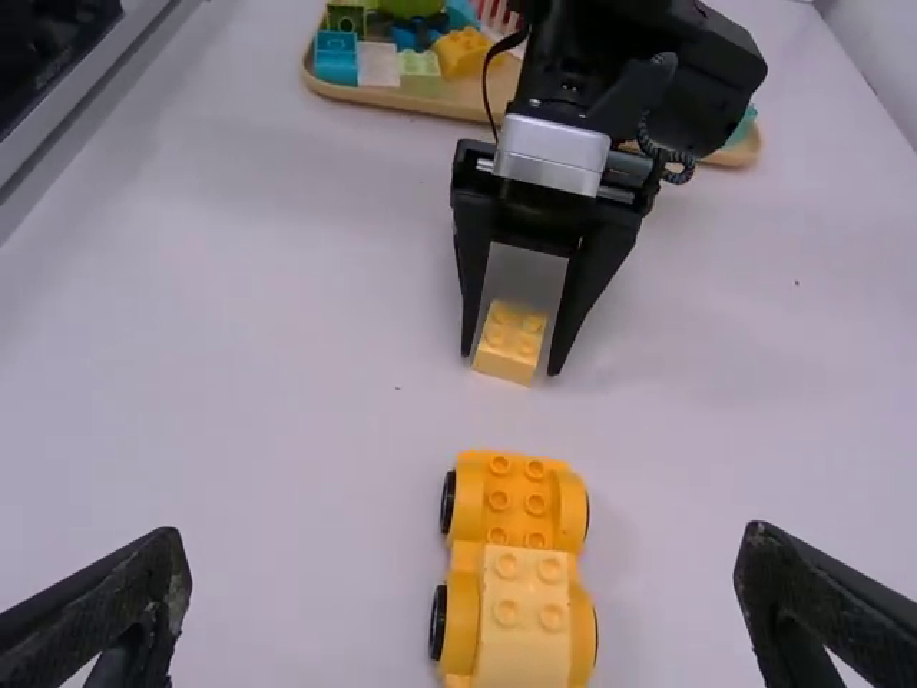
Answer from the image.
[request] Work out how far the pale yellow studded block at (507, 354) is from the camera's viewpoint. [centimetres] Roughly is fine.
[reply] ~29 cm
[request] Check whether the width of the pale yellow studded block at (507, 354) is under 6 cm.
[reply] Yep
